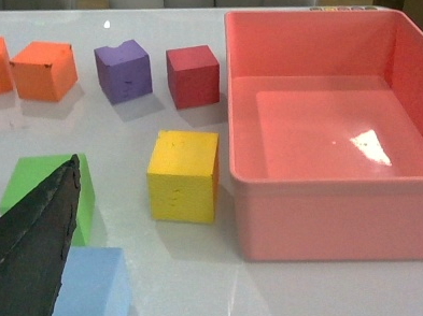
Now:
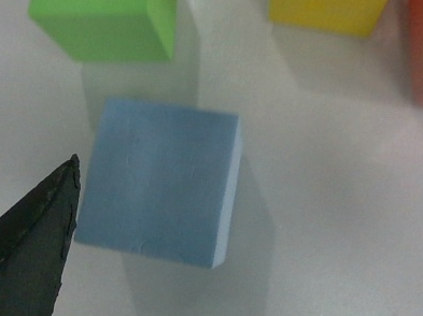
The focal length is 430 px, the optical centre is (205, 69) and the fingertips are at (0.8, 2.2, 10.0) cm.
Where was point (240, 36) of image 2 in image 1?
[134, 229]
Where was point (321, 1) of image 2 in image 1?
[178, 197]
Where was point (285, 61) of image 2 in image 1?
[163, 242]
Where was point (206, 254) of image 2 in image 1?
out of view
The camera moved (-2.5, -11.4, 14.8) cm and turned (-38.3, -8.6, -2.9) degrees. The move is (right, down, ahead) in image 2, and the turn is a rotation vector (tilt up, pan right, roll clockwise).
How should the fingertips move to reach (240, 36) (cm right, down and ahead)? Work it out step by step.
Match in image 1: (134, 229)
Lens distortion: small
Corrected for the turn = (134, 229) rotated by (38.3, 8.6, 2.9) degrees = (202, -72)
Disparity in y = -72 − 36 = -108 px
Pixels from centre = -72 − 69 = -141 px
Depth = (focal length × move down − pixels from centre × move ahead) / disparity = (430 × (-11.4) − (-141) × 14.8) / (-108) = (-4902 − (-2086.8)) / (-108) = -2815.2 / (-108) = 26.1 cm
Right of the camera = (x − centre x) × depth / focal length = (240 − 205) × 26.1 / 430 = 2.1 cm
Down from the camera = (y − centre y) × depth / focal length = (36 − 69) × 26.1 / 430 = -2.0 cm
Offset = (right, down, depth) − fingertips = (2.1, -2.0, 26.1) − (0.8, 2.2, 10.0) = (1.3, -4.2, 16.1) cm
Would closing now pinch that exact spot? no
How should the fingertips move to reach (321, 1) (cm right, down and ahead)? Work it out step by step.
Match in image 1: (178, 197)
Lens distortion: small
Corrected for the turn = (178, 197) rotated by (38.3, 8.6, 2.9) degrees = (246, -103)
Disparity in y = -103 − 1 = -104 px
Pixels from centre = -103 − 69 = -172 px
Depth = (focal length × move down − pixels from centre × move ahead) / disparity = (430 × (-11.4) − (-172) × 14.8) / (-104) = (-4902 − (-2545.6)) / (-104) = -2356.4 / (-104) = 22.7 cm
Right of the camera = (x − centre x) × depth / focal length = (321 − 205) × 22.7 / 430 = 6.1 cm
Down from the camera = (y − centre y) × depth / focal length = (1 − 69) × 22.7 / 430 = -3.6 cm
Offset = (right, down, depth) − fingertips = (6.1, -3.6, 22.7) − (0.8, 2.2, 10.0) = (5.3, -5.8, 12.7) cm
Would closing now pinch that exact spot? no
